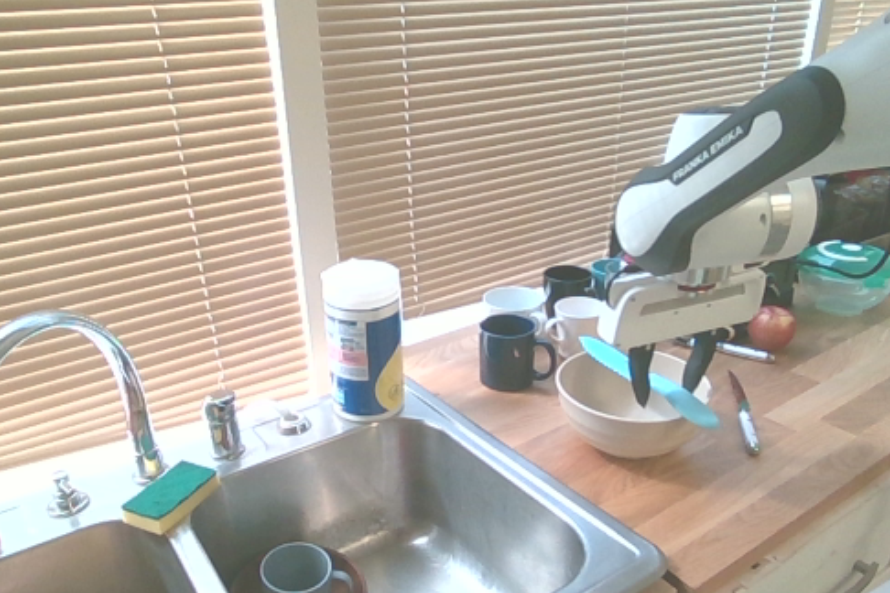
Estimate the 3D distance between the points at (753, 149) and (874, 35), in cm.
9.6
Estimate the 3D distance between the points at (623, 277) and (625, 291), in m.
0.02
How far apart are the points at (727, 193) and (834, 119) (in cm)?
9.2
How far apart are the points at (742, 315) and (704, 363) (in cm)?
7.1
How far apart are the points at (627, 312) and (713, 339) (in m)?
0.15
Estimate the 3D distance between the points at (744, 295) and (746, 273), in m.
0.04
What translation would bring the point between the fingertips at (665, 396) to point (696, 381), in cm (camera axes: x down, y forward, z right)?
-1.9, -0.8, 3.5
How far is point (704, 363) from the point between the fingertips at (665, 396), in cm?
6.0
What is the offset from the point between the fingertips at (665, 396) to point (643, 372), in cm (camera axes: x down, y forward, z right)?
-3.2, -4.5, -4.3
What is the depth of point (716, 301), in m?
0.82
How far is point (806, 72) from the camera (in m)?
0.49
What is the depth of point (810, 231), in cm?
65.0
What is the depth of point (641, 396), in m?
0.86
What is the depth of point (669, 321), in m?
0.81
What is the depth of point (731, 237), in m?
0.64
